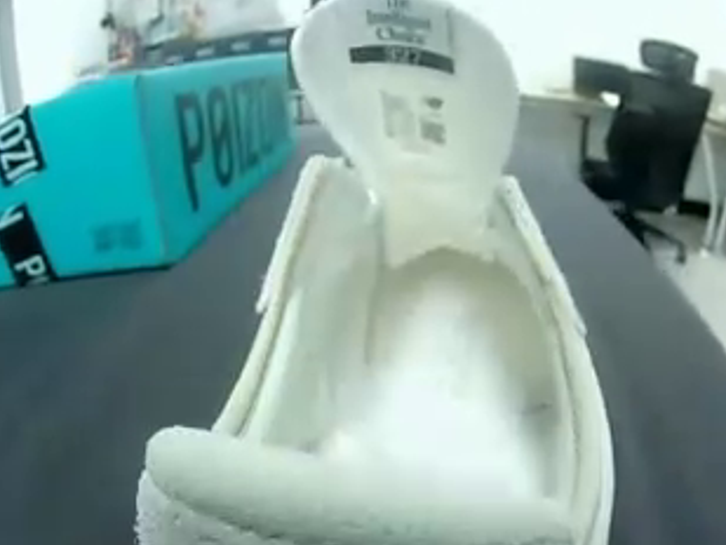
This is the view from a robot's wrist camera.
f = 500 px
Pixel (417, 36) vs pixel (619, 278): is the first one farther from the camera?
no
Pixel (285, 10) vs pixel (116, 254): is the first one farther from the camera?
yes
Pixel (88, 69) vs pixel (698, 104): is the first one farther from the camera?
yes
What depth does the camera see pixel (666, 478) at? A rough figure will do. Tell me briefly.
Estimated at 162 millimeters.
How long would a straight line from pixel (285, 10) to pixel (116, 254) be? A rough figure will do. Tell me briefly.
Close to 2751 millimeters.
